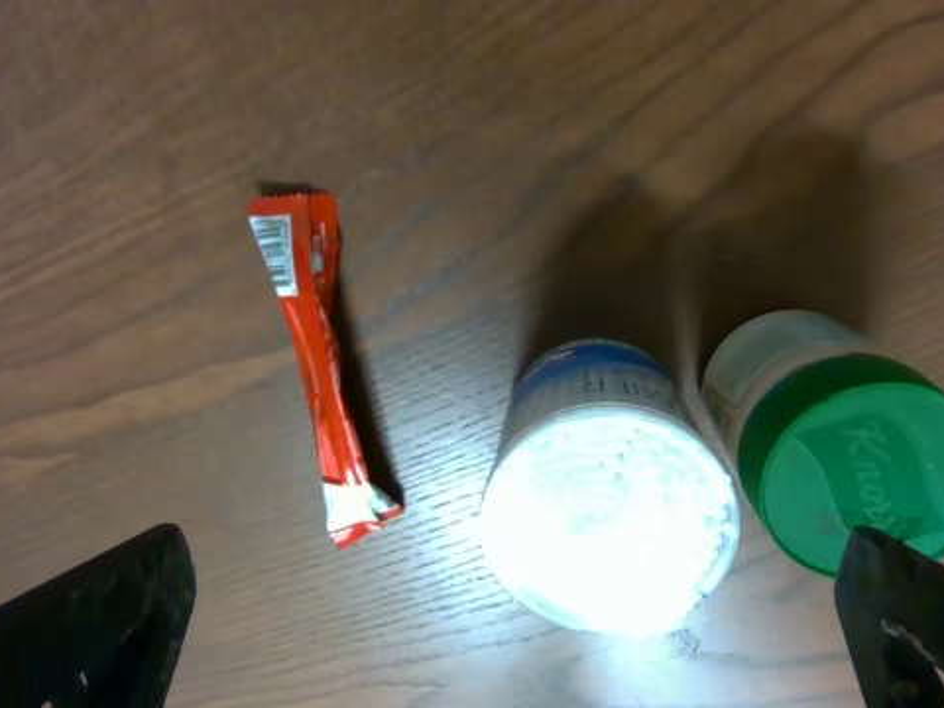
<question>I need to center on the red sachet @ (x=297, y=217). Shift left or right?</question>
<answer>That's left.</answer>
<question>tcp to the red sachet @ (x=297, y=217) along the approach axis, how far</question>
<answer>Around 17.5 centimeters to go.</answer>
